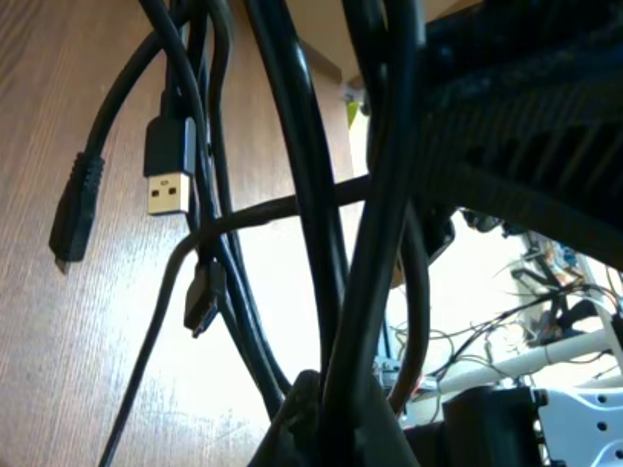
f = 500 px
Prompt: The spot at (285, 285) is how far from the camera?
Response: 47.2 cm.

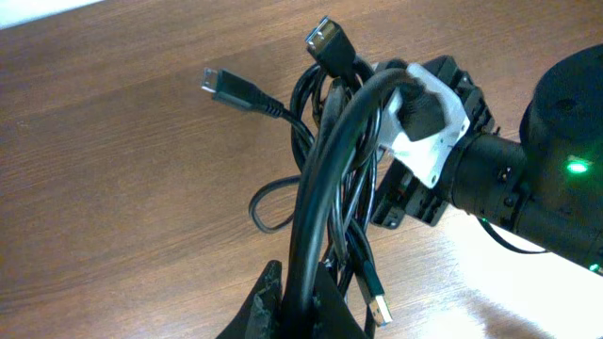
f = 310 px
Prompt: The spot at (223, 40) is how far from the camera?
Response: 48.0 cm.

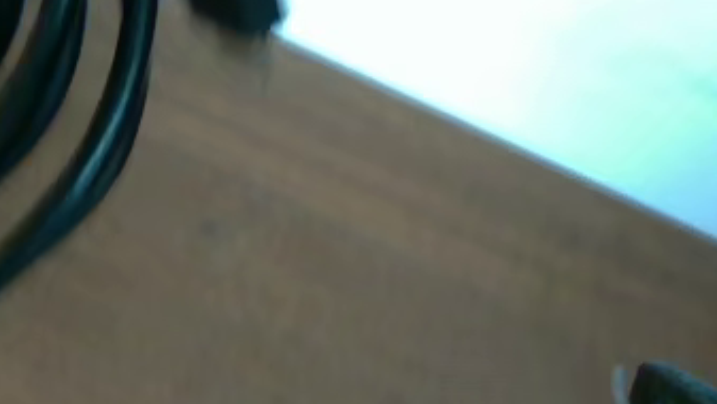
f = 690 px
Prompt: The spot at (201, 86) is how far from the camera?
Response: 54.2 cm.

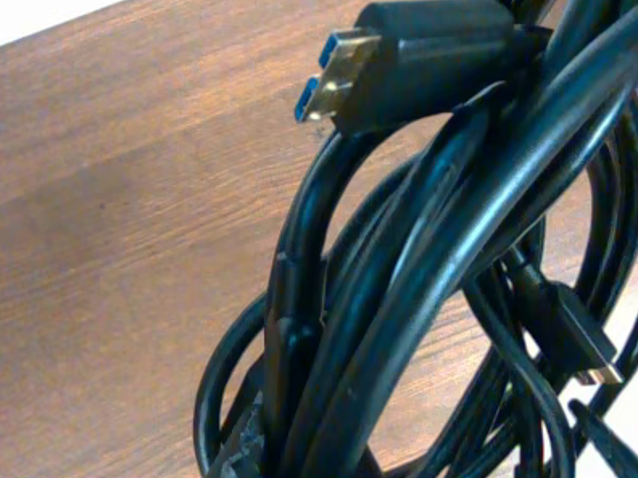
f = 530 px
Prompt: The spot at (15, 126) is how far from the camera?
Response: 47.7 cm.

